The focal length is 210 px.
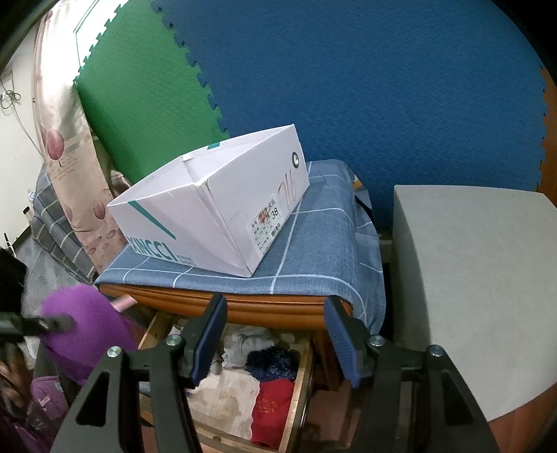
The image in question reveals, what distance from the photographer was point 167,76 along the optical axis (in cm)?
43.0

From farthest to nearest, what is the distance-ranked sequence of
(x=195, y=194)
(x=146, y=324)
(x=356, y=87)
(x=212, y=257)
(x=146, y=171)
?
(x=146, y=171)
(x=146, y=324)
(x=356, y=87)
(x=212, y=257)
(x=195, y=194)

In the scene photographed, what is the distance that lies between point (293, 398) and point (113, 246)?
0.852 metres

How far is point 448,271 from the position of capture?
0.182 meters

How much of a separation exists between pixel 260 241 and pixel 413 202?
0.862 ft

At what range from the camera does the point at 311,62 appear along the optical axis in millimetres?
344

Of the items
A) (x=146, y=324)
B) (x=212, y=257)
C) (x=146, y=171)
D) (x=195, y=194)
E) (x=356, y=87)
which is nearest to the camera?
(x=195, y=194)

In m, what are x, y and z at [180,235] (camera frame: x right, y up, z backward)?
(-0.105, 0.006, -0.225)

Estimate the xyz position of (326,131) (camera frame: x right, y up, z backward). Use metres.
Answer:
(0.123, 0.259, -0.452)

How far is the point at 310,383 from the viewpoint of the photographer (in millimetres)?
280

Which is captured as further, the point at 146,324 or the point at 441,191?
the point at 146,324

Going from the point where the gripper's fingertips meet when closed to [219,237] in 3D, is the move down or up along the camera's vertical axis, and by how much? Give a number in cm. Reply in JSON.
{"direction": "up", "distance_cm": 4.0}

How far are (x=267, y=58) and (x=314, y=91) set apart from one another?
0.139 meters

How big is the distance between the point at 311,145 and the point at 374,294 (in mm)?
377

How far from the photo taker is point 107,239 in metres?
0.681

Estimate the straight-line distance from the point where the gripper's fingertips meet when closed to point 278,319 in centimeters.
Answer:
7.5

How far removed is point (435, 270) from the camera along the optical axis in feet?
0.629

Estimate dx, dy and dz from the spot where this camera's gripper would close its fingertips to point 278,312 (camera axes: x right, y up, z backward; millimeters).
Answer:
(2, -31, -63)

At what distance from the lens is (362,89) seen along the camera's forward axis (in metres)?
0.352

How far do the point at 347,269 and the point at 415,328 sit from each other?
4.56 inches

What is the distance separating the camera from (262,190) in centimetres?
24.1

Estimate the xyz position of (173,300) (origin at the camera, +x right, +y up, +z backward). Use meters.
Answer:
(-0.127, -0.075, -0.241)

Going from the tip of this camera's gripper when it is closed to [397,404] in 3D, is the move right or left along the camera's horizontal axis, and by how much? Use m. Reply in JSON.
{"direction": "right", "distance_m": 0.036}

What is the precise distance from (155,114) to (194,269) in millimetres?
610

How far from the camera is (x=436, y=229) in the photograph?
238 mm

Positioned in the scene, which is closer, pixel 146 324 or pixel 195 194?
pixel 195 194
